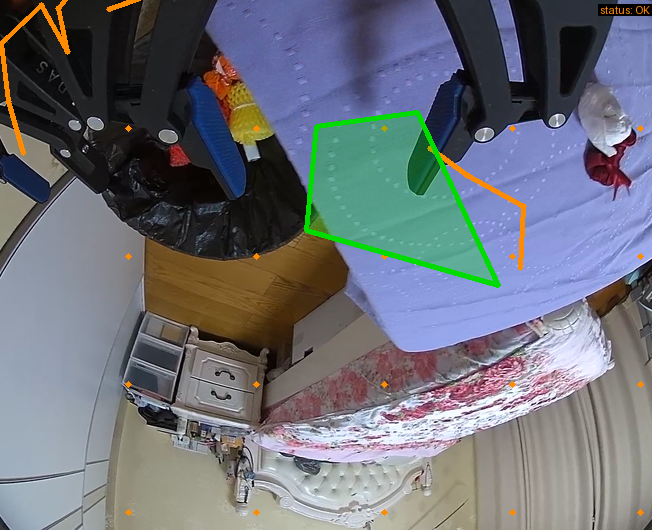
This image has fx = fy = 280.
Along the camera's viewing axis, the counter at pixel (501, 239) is 20.1 cm out.
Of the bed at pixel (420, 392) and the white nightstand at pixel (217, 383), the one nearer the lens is the bed.
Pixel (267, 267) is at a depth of 117.5 cm.
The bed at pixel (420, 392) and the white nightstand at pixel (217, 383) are 124.2 cm apart.
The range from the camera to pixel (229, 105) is 26.4 cm.
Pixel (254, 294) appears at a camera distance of 131.4 cm.
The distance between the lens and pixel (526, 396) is 75.0 cm.
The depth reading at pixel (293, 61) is 11.2 cm.
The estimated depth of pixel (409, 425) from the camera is 85.8 cm.
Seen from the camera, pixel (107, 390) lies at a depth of 90.1 cm.
